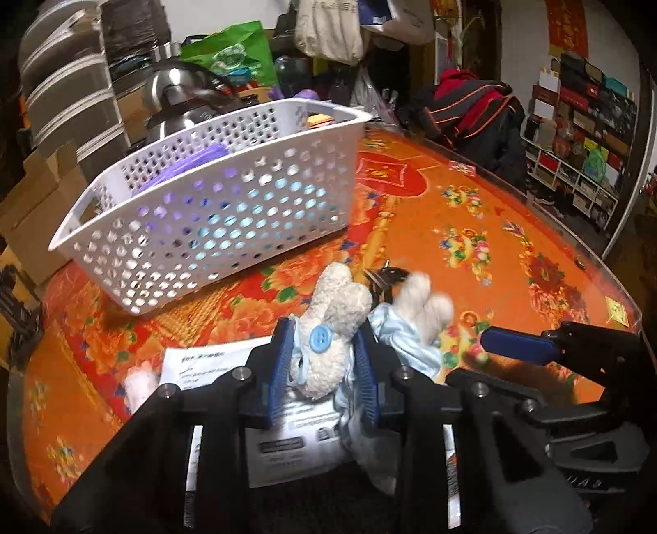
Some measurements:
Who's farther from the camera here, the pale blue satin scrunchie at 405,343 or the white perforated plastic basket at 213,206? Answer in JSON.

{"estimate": "white perforated plastic basket"}

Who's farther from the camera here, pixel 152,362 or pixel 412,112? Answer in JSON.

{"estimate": "pixel 412,112"}

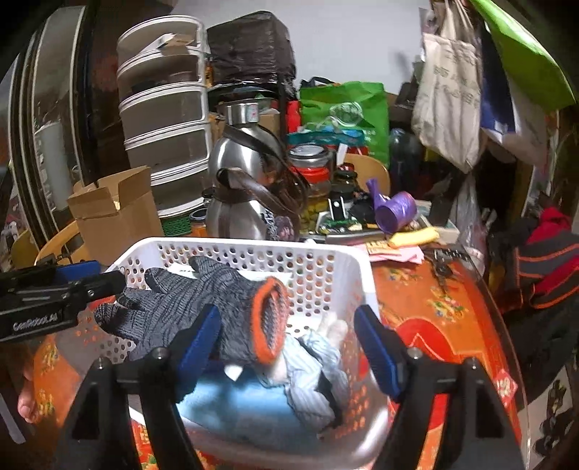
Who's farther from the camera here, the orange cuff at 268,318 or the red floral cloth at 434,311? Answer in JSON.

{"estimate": "red floral cloth"}

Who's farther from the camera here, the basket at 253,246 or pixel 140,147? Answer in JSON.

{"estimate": "pixel 140,147"}

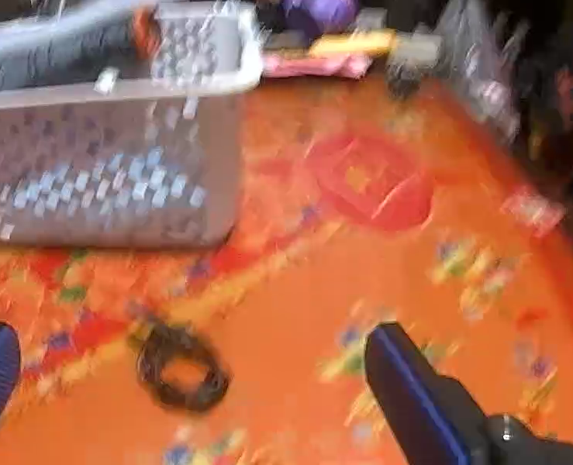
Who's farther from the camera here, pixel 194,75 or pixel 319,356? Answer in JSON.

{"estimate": "pixel 194,75"}

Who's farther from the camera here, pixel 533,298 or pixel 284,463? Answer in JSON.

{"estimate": "pixel 533,298"}

